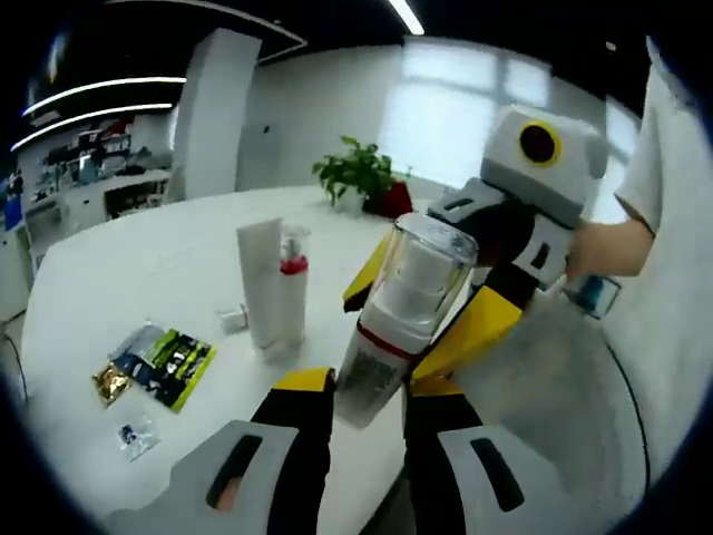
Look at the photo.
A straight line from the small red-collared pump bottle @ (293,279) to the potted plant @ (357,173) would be 79.6 cm long.
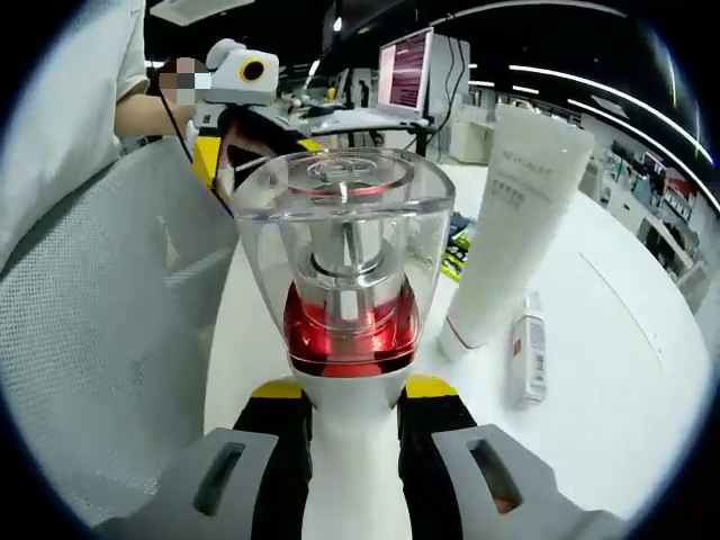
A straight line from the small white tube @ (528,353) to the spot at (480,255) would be 10.2 cm long.
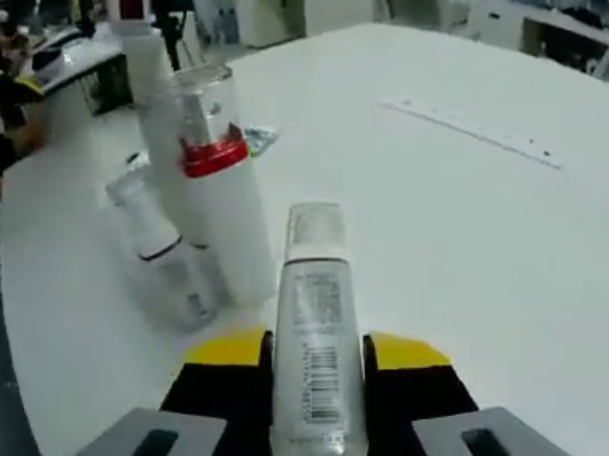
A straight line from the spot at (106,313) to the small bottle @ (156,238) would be 13.0 cm long.
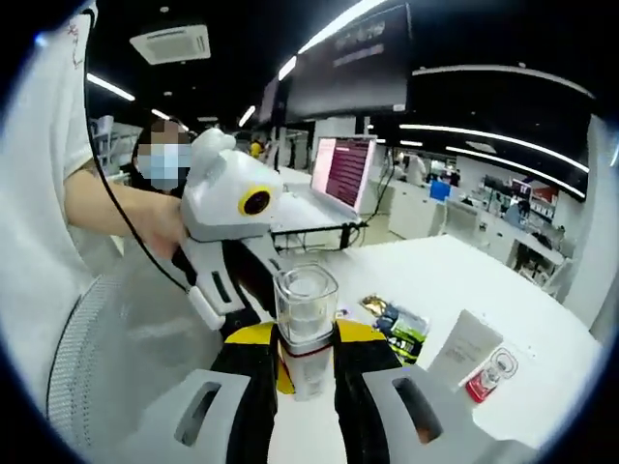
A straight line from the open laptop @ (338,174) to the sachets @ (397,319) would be 47.2 cm long.
